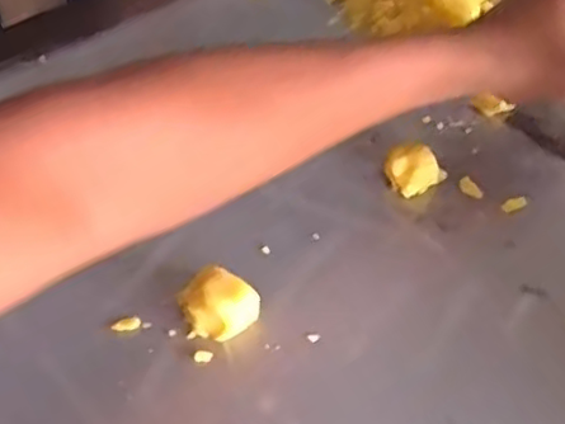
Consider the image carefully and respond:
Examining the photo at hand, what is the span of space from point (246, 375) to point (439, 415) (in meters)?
0.095

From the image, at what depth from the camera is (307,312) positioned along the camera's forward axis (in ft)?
1.314

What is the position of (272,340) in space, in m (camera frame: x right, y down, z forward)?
(-0.005, 0.066, 0.389)

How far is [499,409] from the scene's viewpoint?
369 mm

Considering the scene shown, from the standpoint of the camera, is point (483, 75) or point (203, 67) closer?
point (203, 67)

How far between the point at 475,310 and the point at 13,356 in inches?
9.39

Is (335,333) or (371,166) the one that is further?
(371,166)

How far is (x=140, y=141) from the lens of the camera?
0.292 metres

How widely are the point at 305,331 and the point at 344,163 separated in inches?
4.86

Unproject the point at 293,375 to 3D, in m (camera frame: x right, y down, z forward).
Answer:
(0.006, 0.081, 0.374)

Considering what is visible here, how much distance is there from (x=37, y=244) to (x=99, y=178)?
3.3 cm

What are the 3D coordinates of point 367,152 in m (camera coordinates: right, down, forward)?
(0.054, -0.038, 0.482)

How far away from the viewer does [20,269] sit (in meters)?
0.263

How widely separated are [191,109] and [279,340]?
13.9 cm

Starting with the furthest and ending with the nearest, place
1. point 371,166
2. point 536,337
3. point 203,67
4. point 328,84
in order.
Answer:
point 371,166
point 536,337
point 328,84
point 203,67

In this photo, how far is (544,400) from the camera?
373mm

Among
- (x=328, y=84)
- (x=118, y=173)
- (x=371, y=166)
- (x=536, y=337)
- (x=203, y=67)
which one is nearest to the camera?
(x=118, y=173)

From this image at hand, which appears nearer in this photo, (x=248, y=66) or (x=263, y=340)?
(x=248, y=66)

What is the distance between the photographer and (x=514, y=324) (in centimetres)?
40.3

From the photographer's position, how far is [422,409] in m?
0.366

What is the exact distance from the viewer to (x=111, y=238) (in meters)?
0.302

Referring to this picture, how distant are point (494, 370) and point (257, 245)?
0.143 meters

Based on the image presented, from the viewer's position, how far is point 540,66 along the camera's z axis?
43.9 cm
